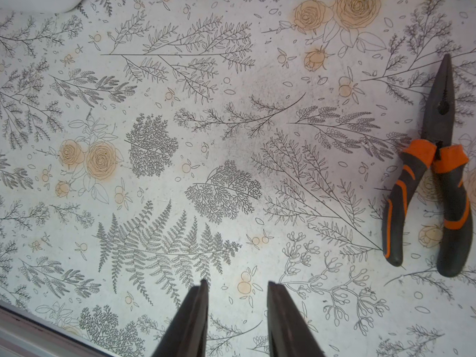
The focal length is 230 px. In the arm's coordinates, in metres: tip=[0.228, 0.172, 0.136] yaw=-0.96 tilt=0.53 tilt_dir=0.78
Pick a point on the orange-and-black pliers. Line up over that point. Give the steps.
Orange-and-black pliers: pixel (429, 151)
Going straight down, the gripper lands at: (249, 233)
Offset right in the image ≈ 0.143 m
Offset up in the image ≈ 0.070 m
Image right, in the arm's axes = (cos(yaw), sin(yaw)) = (cos(-0.96), sin(-0.96)) = (0.574, -0.819)
Image up, in the arm's axes = (-sin(yaw), cos(yaw)) = (0.819, 0.574)
Move = offset right × image right + offset up × image up = 0.143 × (0.574, -0.819) + 0.070 × (0.819, 0.574) = (0.139, -0.077) m
New position = tip + move = (0.228, 0.172) + (0.139, -0.077) = (0.367, 0.095) m
Distance to move = √(0.139² + (-0.077)²) = 0.159 m
Already lined up (within 0.02 m)? 0.159 ≥ 0.02, so no
